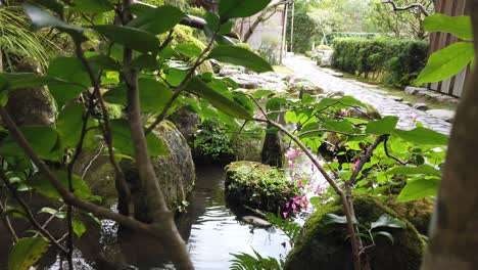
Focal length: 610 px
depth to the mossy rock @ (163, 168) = 4.64 meters.
